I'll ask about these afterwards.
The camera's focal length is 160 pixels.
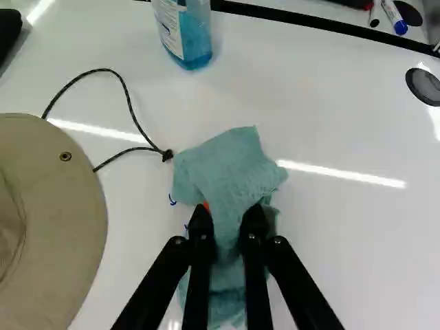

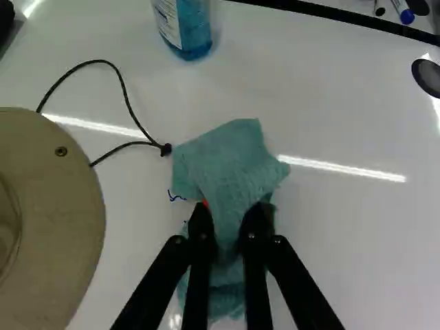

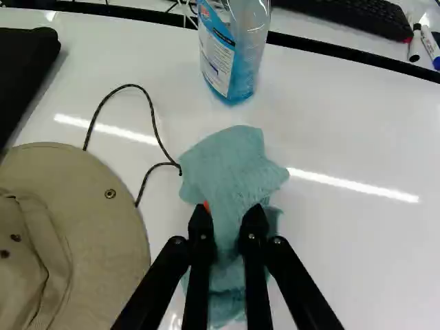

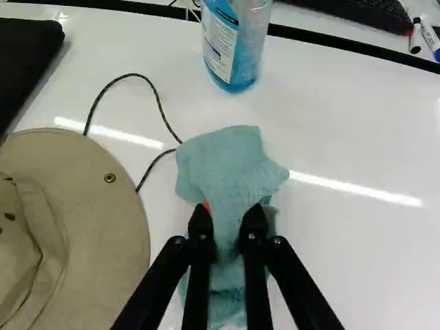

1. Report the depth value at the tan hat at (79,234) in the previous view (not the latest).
The z-distance from the camera to the tan hat at (79,234) in the previous view (not the latest) is 19.2 cm.
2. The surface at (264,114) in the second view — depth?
From the lens, the surface at (264,114) in the second view is about 24.2 cm away.
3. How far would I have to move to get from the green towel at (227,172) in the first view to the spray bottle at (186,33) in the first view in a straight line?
Measured in 3D, the distance from the green towel at (227,172) in the first view to the spray bottle at (186,33) in the first view is 20.1 cm.
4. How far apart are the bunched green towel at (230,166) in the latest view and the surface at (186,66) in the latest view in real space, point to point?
From the bunched green towel at (230,166) in the latest view to the surface at (186,66) in the latest view it is 23.2 cm.
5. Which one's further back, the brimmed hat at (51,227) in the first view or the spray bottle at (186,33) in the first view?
Given the brimmed hat at (51,227) in the first view and the spray bottle at (186,33) in the first view, the farther one from the lens is the spray bottle.
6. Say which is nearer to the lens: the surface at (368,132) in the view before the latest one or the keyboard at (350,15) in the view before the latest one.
Of the surface at (368,132) in the view before the latest one and the keyboard at (350,15) in the view before the latest one, the one in front from the camera's view is the surface at (368,132) in the view before the latest one.
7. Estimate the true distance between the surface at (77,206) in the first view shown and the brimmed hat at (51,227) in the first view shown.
From the surface at (77,206) in the first view shown to the brimmed hat at (51,227) in the first view shown it is 3.2 cm.
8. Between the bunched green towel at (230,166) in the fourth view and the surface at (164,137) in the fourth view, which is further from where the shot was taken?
Given the surface at (164,137) in the fourth view and the bunched green towel at (230,166) in the fourth view, the farther one from the lens is the surface at (164,137) in the fourth view.
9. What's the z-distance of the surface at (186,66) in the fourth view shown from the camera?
The estimated depth of the surface at (186,66) in the fourth view shown from the camera is 27.9 cm.
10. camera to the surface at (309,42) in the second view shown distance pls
The surface at (309,42) in the second view shown has a depth from the camera of 28.4 cm.
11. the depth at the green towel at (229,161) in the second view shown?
The distance between the lens and the green towel at (229,161) in the second view shown is 14.1 cm.
